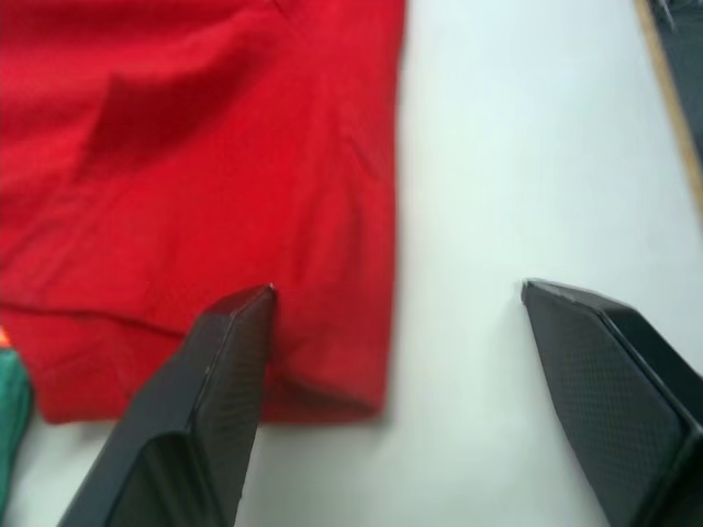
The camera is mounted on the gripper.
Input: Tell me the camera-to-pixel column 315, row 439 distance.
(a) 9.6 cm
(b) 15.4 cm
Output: a
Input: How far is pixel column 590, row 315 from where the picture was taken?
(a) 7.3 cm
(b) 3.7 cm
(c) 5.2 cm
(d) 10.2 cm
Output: a
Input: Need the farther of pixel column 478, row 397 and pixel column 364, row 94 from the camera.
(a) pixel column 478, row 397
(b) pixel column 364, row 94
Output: b
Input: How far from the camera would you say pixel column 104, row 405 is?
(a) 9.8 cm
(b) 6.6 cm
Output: a
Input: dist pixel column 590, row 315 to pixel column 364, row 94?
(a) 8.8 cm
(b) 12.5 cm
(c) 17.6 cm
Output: a
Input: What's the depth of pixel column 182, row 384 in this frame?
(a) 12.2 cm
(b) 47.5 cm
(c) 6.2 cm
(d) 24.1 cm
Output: c
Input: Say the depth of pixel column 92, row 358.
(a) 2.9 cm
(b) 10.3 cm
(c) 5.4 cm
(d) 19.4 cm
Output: b
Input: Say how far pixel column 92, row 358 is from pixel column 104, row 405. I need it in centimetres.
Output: 1.2 cm
